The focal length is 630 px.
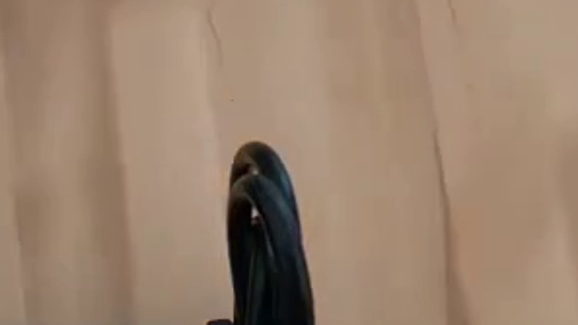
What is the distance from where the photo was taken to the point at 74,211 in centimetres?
26.4

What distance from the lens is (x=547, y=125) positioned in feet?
0.917

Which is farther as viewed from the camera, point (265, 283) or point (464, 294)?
point (464, 294)

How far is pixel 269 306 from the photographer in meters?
0.096

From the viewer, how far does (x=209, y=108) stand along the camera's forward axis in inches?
10.83

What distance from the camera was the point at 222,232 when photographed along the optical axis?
26.4 cm

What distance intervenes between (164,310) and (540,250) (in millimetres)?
156

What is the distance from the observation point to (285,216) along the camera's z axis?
0.322 ft

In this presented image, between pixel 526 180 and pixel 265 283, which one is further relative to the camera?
pixel 526 180

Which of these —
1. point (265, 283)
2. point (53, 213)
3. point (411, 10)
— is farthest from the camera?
point (411, 10)

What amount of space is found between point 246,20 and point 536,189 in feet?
0.461

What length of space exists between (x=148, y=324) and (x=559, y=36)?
210 millimetres

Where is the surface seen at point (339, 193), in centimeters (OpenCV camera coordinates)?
(2.0, 1.4, 27.0)

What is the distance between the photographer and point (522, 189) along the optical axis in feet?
0.899

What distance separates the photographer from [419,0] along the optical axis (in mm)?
288

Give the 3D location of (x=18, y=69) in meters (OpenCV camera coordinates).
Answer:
(-0.122, -0.042, 0.275)

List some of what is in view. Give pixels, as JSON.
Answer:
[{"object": "black USB-C cable", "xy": [265, 216]}]

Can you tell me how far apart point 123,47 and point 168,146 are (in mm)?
49
